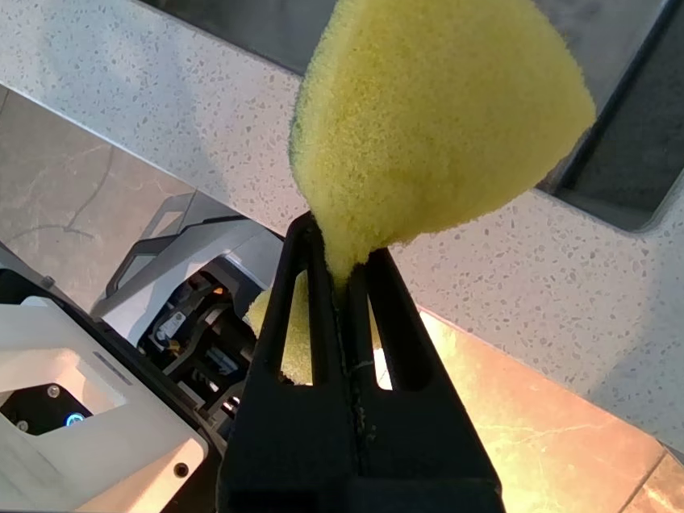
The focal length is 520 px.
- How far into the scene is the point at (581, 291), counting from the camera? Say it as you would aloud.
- Thirty-three centimetres.
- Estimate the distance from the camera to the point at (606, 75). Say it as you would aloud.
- Fifty centimetres.
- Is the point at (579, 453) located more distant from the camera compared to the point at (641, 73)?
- Yep.
